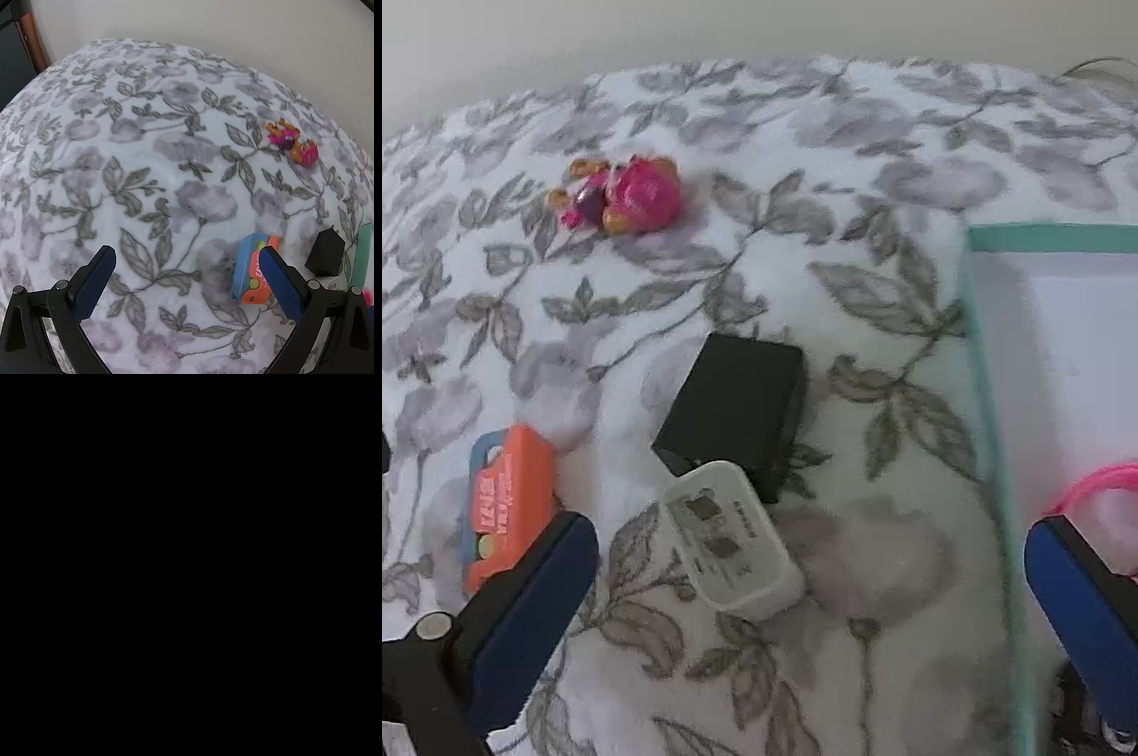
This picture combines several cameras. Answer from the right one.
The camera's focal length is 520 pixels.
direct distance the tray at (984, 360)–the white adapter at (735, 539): 4 inches.
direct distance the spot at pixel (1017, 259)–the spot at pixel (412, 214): 17 inches.
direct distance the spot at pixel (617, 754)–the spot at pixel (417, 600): 5 inches.
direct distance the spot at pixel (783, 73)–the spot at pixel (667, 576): 14 inches.
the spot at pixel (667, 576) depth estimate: 7 inches.
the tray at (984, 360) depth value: 7 inches.
